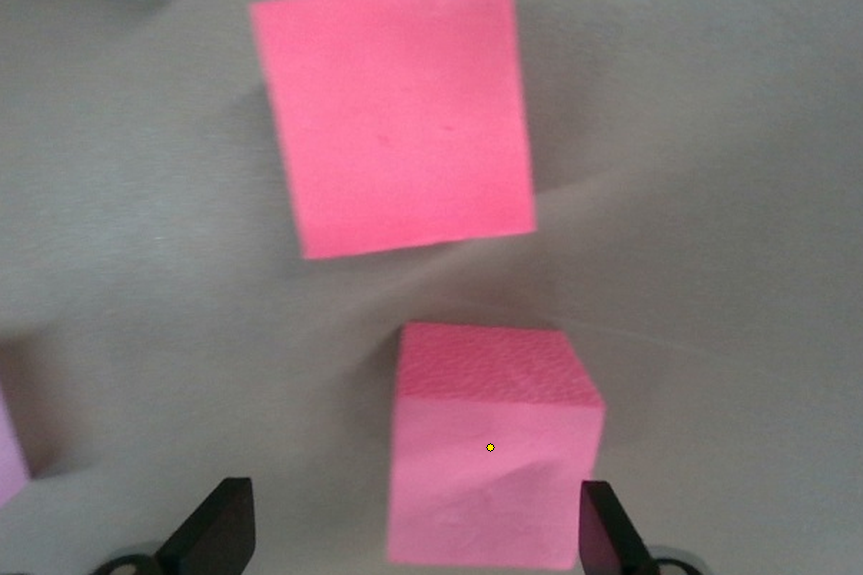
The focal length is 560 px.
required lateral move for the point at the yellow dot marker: right
